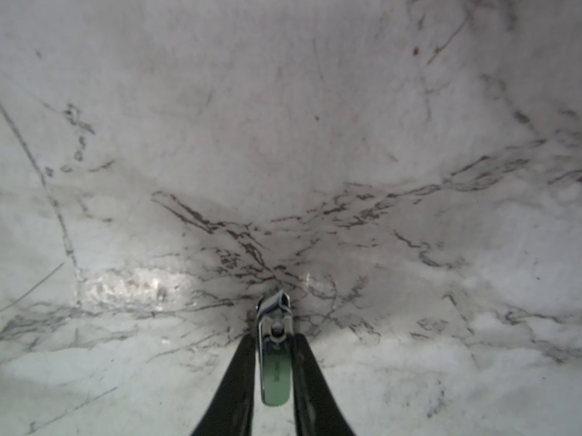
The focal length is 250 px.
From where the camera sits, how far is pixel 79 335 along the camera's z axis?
0.087m

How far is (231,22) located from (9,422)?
0.534 ft

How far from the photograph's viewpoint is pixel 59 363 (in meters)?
0.089

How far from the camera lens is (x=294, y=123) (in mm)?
74

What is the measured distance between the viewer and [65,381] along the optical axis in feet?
0.303

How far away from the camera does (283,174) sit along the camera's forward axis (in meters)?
0.079

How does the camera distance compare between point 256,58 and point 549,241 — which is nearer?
point 256,58

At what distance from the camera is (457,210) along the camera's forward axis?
0.093 meters

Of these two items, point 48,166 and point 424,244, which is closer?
point 48,166

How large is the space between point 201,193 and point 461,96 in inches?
3.37

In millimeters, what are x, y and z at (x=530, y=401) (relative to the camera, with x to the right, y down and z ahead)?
(124, 89, 140)

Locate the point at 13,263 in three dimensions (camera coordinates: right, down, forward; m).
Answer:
(-0.090, 0.014, 0.074)

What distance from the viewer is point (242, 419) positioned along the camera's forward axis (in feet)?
0.203

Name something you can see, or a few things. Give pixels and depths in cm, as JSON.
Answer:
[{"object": "nail clipper", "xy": [275, 374], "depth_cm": 9.1}]

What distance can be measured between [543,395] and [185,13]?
0.727 feet

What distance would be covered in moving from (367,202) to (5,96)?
0.108m

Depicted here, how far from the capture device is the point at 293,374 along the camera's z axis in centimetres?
8.6
